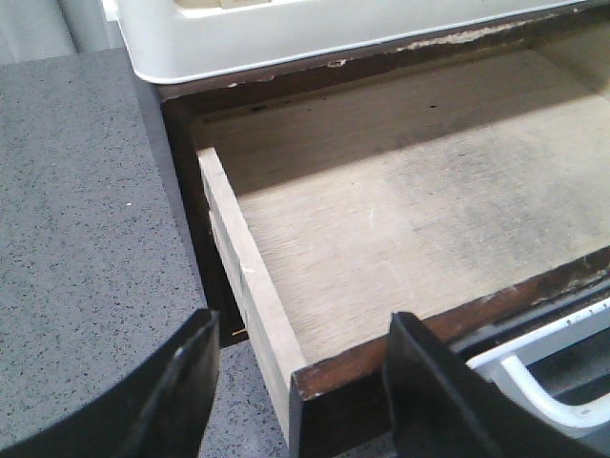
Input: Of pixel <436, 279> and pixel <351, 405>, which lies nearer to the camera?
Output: Pixel <351, 405>
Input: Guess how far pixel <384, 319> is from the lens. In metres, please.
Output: 0.226 m
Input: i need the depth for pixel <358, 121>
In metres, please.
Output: 0.321 m
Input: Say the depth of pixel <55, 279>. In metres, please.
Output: 0.389 m
